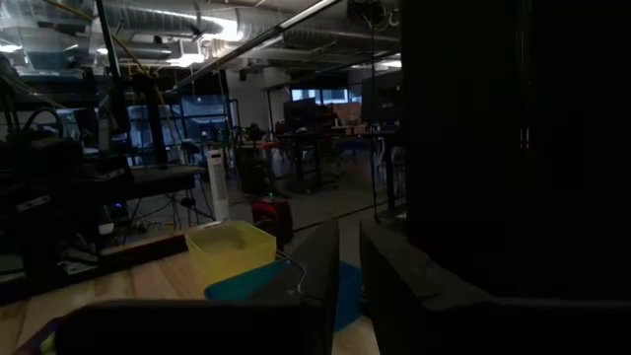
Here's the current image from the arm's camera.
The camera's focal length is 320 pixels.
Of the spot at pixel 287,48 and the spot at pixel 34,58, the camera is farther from the spot at pixel 287,48.
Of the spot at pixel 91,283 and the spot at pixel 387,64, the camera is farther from the spot at pixel 387,64.
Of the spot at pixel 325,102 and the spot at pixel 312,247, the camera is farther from the spot at pixel 325,102.
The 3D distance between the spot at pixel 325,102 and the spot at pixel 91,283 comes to 4.8 metres.
